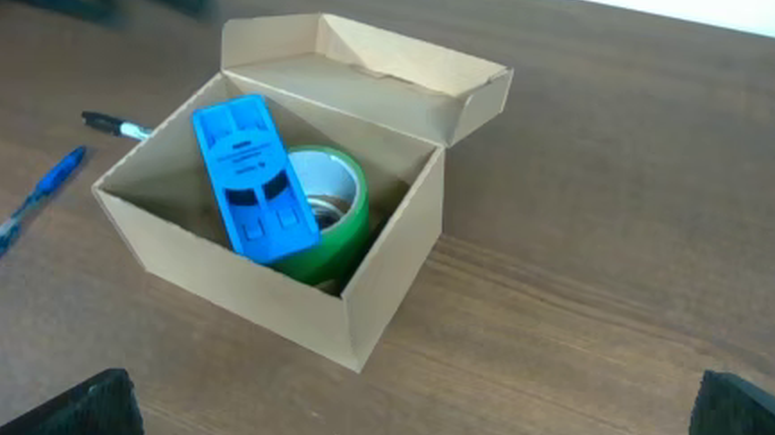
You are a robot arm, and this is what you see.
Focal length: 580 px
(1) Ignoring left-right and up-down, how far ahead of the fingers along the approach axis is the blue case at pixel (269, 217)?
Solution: 25.8 centimeters ahead.
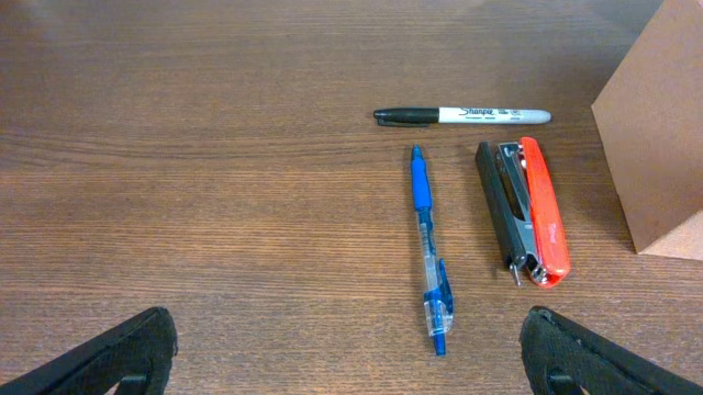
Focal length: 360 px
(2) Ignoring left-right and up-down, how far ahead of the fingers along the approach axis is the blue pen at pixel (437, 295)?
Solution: 8.5 centimeters ahead.
